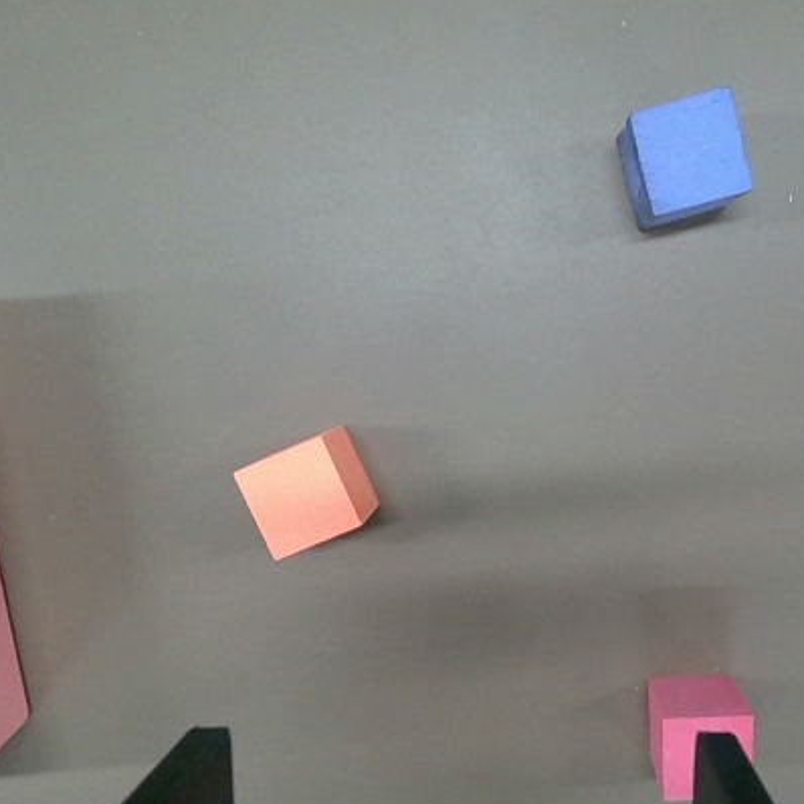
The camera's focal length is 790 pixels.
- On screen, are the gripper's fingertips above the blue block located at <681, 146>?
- no
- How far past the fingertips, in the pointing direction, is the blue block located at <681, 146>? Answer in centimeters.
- around 29.5 centimeters
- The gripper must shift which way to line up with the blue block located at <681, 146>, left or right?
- right
